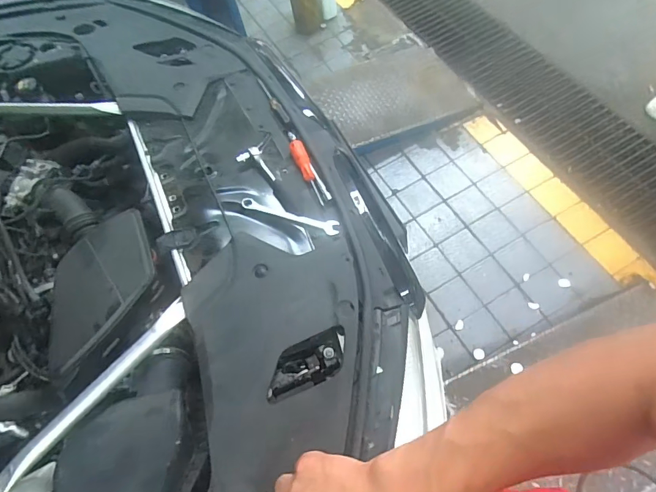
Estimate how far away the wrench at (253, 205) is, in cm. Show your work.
Opposite edges: (240, 204), (339, 229)
Real size parallel to the image plane ~ 20.1 cm
Size in pixels = sqrt((339 - 240)**2 + (229 - 204)**2) = 102 px
Focal length ~ 430 px
Depth = focal length * real size / size in pixels = 430 * 20.1 / 102 = 84.7 cm
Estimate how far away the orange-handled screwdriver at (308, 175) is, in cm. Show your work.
Opposite edges: (291, 138), (324, 205)
Real size parallel to the image plane ~ 15.4 cm
Size in pixels = sqrt((324 - 291)**2 + (205 - 138)**2) = 75 px
Depth = focal length * real size / size in pixels = 430 * 15.4 / 75 = 88.3 cm
